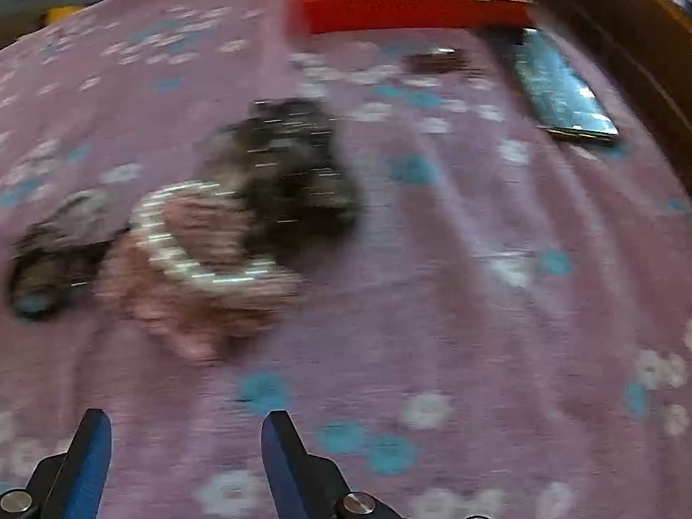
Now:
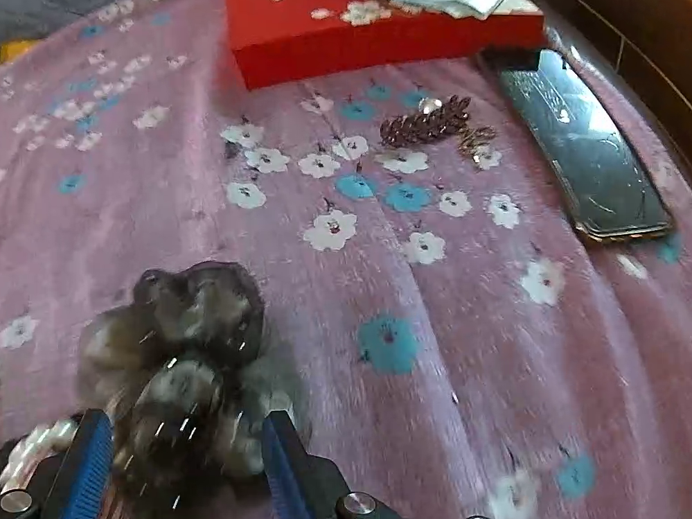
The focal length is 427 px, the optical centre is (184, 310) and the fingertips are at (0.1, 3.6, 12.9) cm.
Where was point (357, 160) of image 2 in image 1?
[389, 77]
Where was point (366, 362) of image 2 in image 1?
[399, 179]
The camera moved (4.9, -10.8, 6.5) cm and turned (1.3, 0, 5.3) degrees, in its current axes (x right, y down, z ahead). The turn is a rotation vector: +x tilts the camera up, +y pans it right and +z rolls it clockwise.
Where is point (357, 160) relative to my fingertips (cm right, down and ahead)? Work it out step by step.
Match in image 1: (389, 77)
Lens distortion: too large to triangulate
Depth ≈ 20.8 cm
Right of the camera ≈ 9.4 cm
Down from the camera ≈ -8.1 cm
From the fingertips = (right, down, depth) − fingertips = (9.4, -8.1, 20.8) − (0.1, 3.6, 12.9) = (9.3, -11.7, 7.9) cm
If I closed now, would that point be between the fingertips? no
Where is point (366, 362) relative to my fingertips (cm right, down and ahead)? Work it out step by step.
Match in image 1: (399, 179)
Lens distortion: too large to triangulate
Depth ≈ 16.6 cm
Right of the camera ≈ 7.6 cm
Down from the camera ≈ 2.2 cm
From the fingertips = (right, down, depth) − fingertips = (7.6, 2.2, 16.6) − (0.1, 3.6, 12.9) = (7.5, -1.4, 3.7) cm
If I closed now, would that point be between the fingertips? no
